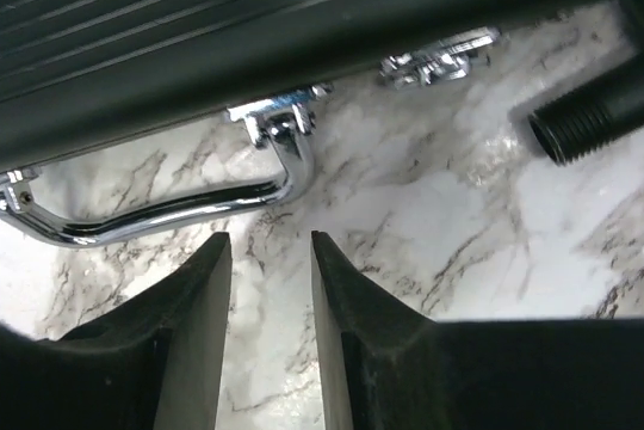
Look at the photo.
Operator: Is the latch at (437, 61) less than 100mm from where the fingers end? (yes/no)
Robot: yes
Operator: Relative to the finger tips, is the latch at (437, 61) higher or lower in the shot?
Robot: higher
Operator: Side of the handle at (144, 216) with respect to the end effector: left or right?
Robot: left
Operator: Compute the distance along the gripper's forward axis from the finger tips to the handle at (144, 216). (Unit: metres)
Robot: around 0.027m
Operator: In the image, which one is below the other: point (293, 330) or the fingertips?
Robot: point (293, 330)
